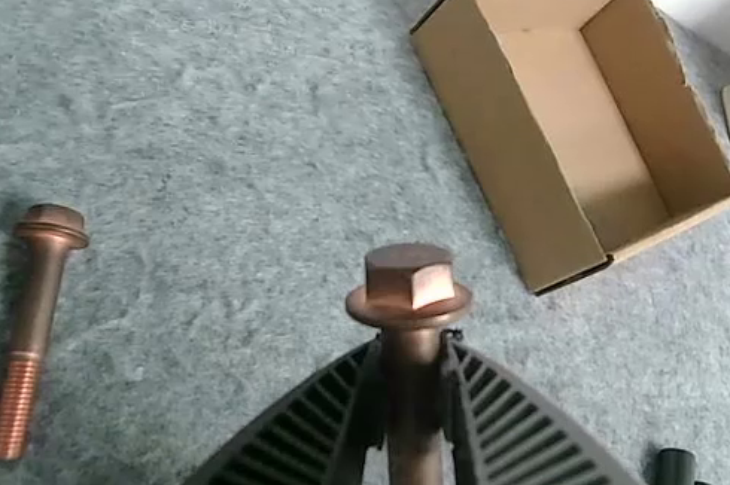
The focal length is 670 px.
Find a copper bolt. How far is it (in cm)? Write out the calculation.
Position in the image: (52, 229)
Opposite edges: (30, 418), (55, 205)
Span in pixels = sqrt((55 - 30)^2 + (418 - 205)^2) = 214 px
Physical span ≈ 6.3 cm
Distance from the camera = focal length * physical span / span in pixels = 670 * 6.3 / 214 = 19.7 cm
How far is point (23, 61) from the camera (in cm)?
22.9
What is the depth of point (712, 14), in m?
0.546
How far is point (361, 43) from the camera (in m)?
0.329
